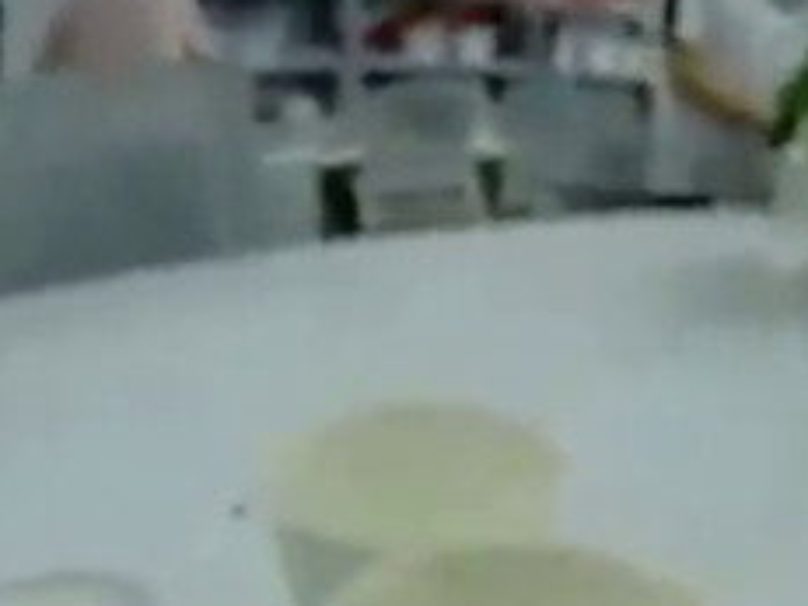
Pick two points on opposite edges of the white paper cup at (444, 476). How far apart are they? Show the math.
Actual size ~ 6.8 cm
Endpoints: (274, 536), (545, 441)
Size in pixels = sqrt((545 - 274)**2 + (536 - 441)**2) = 287 px
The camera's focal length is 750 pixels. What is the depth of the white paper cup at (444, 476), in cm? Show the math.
Distance from the camera = focal length * actual size / size in pixels = 750 * 6.8 / 287 = 17.8 cm
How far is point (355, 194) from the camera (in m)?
2.588
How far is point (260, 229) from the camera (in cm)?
86.0
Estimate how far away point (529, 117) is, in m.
4.356
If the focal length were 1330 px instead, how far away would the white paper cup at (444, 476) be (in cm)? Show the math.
Distance from the camera = focal length * actual size / size in pixels = 1330 * 6.8 / 287 = 31.5 cm
